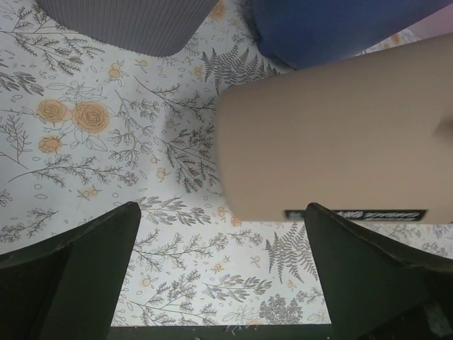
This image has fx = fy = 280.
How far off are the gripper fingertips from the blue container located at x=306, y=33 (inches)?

Approx. 13.5 inches.

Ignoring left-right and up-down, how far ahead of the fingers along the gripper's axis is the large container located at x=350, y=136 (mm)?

Approx. 82 millimetres.

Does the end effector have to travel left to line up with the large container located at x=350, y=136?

No.

